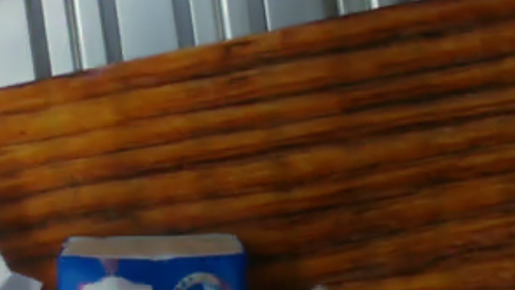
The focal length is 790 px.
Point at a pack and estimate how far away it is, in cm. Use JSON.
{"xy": [154, 264], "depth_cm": 37.7}
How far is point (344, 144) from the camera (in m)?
0.42
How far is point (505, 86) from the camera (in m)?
0.42
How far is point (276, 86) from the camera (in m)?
0.42
